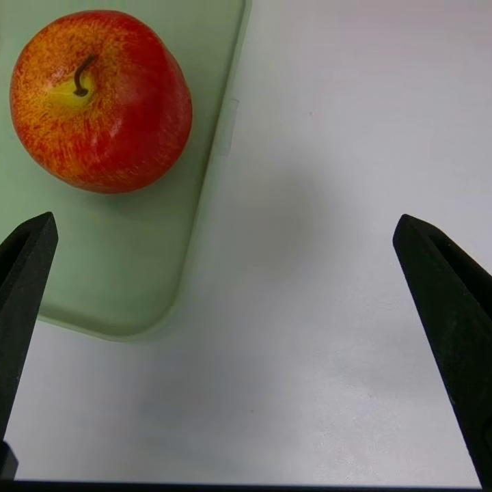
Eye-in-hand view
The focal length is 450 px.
<question>Set the gripper width for the apple near <102, 103>: how wide is it in centimetres? Tell me briefly.</question>
<answer>Roughly 7.4 cm.</answer>
